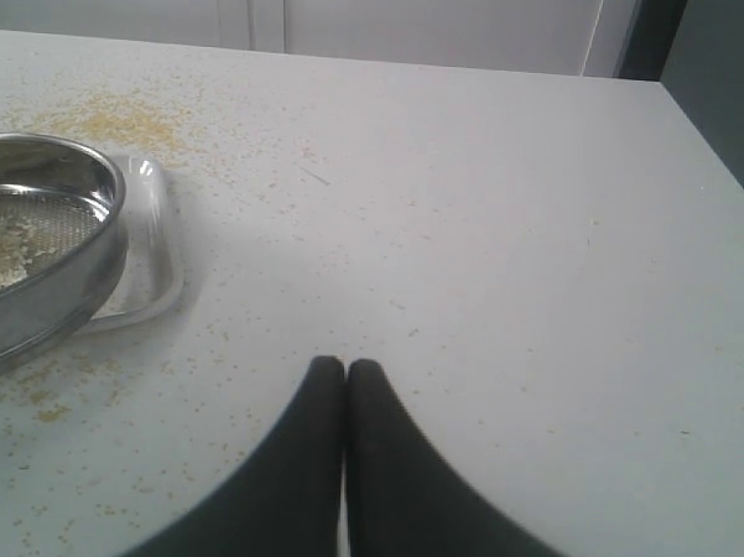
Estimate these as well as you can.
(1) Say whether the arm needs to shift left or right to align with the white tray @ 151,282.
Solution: left
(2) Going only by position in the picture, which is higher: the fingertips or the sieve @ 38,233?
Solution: the sieve @ 38,233
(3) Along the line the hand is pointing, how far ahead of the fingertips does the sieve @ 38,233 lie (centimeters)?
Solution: 28.1 centimeters
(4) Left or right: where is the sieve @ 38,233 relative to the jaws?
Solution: left
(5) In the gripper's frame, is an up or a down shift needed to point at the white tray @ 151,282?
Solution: down
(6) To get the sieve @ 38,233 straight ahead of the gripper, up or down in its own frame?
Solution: down
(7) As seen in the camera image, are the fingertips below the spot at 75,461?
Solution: no
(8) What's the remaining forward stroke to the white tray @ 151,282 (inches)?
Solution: 9.8 inches
